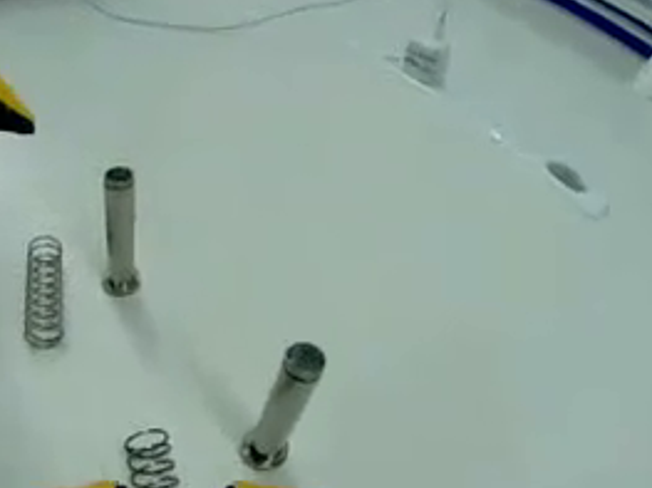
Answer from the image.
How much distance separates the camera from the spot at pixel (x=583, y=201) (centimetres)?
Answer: 39.2 centimetres
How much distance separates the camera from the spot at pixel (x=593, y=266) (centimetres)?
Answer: 32.6 centimetres
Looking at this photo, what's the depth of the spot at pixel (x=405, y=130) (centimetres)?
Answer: 39.3 centimetres
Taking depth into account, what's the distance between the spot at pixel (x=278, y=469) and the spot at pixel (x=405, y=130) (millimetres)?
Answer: 287 millimetres
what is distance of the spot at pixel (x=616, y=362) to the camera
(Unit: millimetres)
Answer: 261 millimetres
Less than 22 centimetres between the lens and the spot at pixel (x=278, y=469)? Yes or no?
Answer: yes
